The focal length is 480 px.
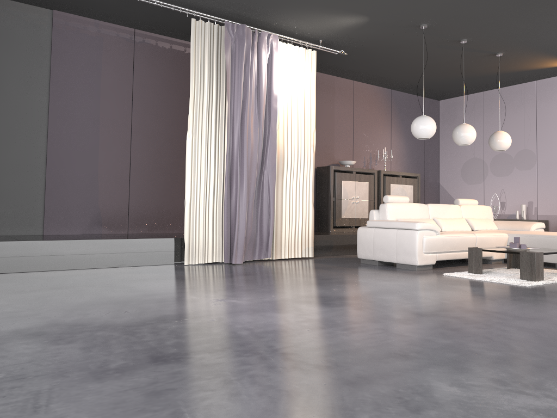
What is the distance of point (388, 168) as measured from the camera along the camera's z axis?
9.14 meters

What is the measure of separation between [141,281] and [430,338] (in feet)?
8.65

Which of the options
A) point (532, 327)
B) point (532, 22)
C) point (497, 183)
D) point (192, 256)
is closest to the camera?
point (532, 327)

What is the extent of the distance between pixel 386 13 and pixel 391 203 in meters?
2.30

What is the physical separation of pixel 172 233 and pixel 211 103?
6.46ft

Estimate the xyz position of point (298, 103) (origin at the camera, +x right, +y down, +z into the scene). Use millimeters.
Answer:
(266, -1093, 6465)

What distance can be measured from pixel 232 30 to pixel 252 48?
323 mm

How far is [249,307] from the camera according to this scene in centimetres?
314

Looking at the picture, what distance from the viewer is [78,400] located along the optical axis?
5.15 ft

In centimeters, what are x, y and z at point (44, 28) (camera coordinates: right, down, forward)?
(-279, -188, 576)

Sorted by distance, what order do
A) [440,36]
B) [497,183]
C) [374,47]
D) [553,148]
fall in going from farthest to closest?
[497,183] → [553,148] → [374,47] → [440,36]

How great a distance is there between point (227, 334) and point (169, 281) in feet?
6.30

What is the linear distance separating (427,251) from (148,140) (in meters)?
3.79

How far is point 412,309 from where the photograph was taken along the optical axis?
3.16 meters

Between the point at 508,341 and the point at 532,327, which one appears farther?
the point at 532,327

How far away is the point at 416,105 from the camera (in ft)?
31.8

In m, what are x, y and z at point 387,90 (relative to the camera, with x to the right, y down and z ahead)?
(2.07, -1.80, 9.19)

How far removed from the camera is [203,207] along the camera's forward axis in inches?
220

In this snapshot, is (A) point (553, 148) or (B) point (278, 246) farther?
(A) point (553, 148)

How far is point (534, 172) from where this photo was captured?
8432 millimetres

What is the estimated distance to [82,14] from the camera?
5.94 meters

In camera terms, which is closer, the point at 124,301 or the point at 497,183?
the point at 124,301

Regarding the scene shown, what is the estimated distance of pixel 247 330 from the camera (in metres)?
2.53
